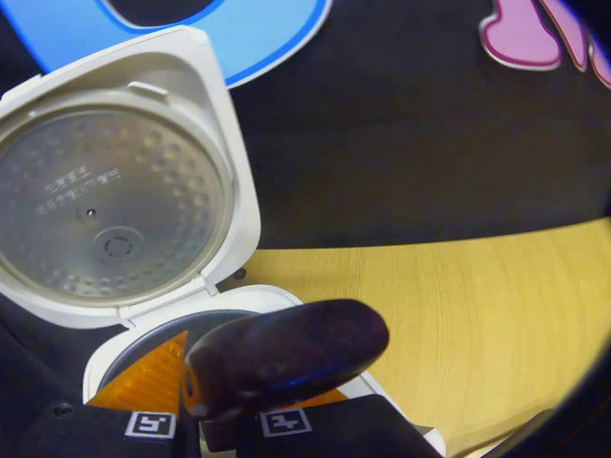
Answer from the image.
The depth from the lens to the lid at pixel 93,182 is 14.3 centimeters.
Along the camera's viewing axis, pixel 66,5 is 8.8 centimeters out.
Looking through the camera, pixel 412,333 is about 35.9 centimeters away.
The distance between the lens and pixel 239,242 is 23.9 centimeters.
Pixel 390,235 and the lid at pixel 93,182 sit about 38.3 centimeters from each other.
